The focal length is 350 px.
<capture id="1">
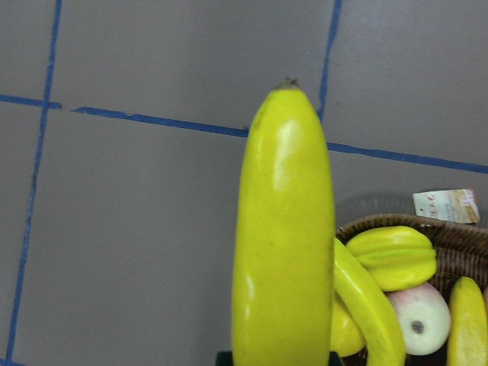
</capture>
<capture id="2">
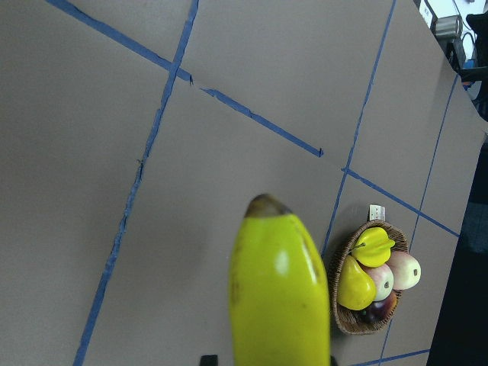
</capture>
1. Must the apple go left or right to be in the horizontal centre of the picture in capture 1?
Left
